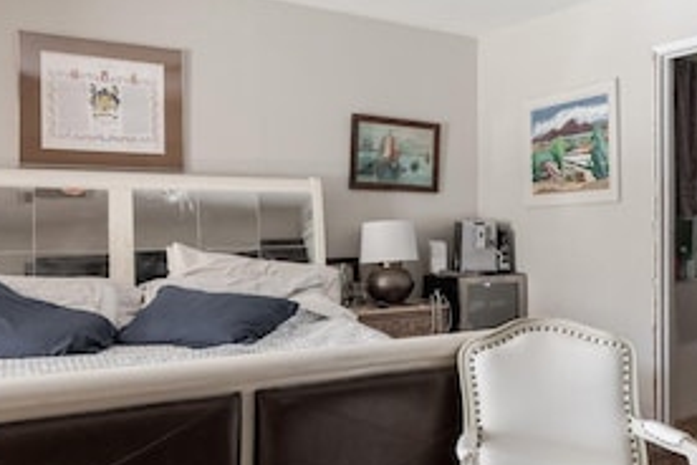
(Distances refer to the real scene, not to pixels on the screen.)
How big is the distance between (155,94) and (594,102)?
249 cm

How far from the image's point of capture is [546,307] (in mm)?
4457

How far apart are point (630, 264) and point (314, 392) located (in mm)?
2478

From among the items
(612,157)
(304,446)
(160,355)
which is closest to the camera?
(304,446)

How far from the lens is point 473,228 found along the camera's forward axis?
4737mm

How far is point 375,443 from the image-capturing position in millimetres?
2042

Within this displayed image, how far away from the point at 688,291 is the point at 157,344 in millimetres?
2911

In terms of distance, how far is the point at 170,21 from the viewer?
4378mm

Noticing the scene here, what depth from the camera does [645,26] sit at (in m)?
3.66

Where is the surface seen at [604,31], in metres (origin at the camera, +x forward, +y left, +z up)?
(3.95, -1.52, 1.20)

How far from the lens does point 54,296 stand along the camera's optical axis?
3733mm

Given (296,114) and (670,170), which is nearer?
(670,170)

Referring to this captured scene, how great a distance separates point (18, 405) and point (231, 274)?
227 cm

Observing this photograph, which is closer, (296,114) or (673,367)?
(673,367)

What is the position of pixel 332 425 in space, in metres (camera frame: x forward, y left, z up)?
(2.00, 0.02, -0.53)

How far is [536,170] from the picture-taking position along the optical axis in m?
4.52

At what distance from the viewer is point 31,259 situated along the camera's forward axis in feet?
13.2

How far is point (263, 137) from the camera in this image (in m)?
4.57

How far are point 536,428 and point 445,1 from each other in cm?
312

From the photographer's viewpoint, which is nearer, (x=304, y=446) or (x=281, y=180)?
(x=304, y=446)

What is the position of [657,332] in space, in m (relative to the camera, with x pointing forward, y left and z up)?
(3.60, -1.69, -0.55)

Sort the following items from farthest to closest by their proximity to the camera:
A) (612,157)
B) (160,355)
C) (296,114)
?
(296,114) → (612,157) → (160,355)

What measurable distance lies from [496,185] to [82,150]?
2.51 metres
